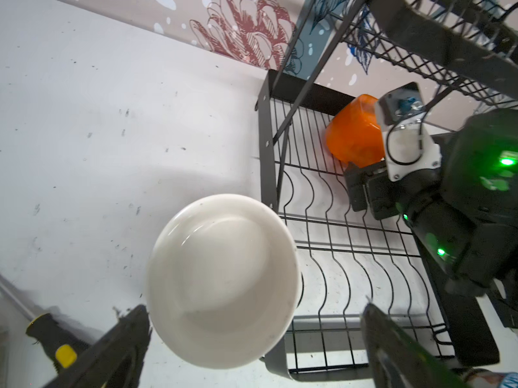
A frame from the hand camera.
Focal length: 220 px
Gripper yanks the screwdriver at x=62, y=345 sideways, camera view: which way does it go, left or right?
right
Counting pixel columns from the left edge, does the screwdriver at x=62, y=345 come after the middle column?
no
